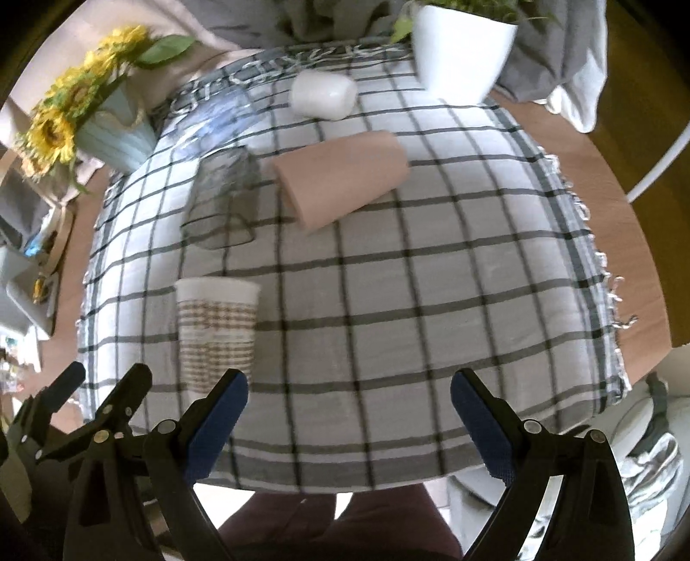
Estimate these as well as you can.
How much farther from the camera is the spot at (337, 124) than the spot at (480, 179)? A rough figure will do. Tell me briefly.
Close to 41 millimetres.
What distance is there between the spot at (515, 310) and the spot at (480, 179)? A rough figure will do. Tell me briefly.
Looks like 145 millimetres.
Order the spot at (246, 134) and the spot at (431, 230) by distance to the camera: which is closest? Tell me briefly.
The spot at (431, 230), it seems.
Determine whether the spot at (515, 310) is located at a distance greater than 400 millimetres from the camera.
No.
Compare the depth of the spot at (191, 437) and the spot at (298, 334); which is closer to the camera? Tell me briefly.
The spot at (191, 437), it seems.
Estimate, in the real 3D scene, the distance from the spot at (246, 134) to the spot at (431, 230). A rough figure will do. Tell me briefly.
About 280 millimetres.
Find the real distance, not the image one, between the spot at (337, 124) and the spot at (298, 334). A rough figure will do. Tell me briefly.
My estimate is 257 millimetres.
